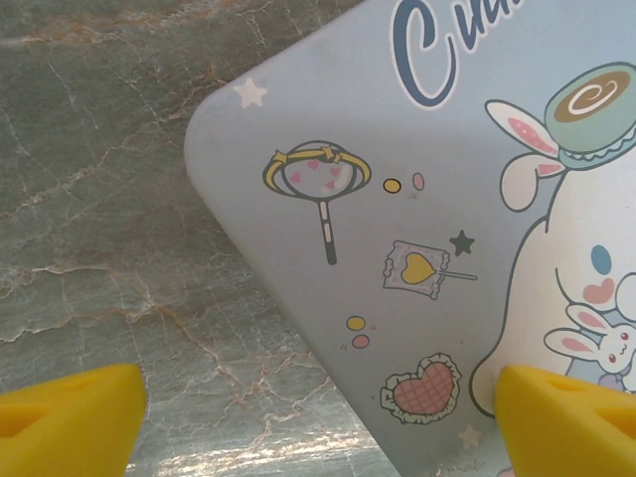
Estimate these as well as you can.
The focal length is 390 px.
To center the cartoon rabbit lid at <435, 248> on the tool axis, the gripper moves 1.1 in right and 1.2 in up.
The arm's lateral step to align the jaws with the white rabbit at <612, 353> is 2.9 in right.
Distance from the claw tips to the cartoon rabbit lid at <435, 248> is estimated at 1.7 in.
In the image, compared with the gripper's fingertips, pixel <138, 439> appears lower.
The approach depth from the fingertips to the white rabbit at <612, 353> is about 0.3 in.
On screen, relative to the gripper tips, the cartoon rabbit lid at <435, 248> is higher.
